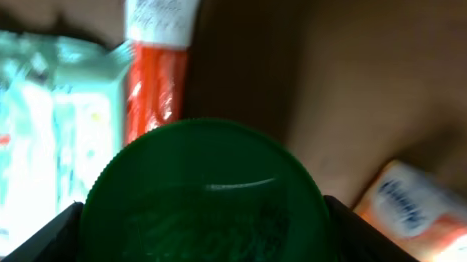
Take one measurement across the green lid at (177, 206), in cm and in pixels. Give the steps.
Real size ≈ 5.8 cm
Endpoints: (85, 206), (325, 206)
Apparent size = 325 - 85 = 240 px
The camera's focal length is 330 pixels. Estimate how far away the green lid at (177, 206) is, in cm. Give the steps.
Depth = focal length · real size / apparent size = 330 · 5.8 / 240 = 8.0 cm
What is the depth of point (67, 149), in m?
0.150
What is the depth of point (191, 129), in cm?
8.3
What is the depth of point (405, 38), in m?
0.147
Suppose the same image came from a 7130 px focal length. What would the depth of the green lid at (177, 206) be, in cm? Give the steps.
Depth = focal length · real size / apparent size = 7130 · 5.8 / 240 = 172.3 cm
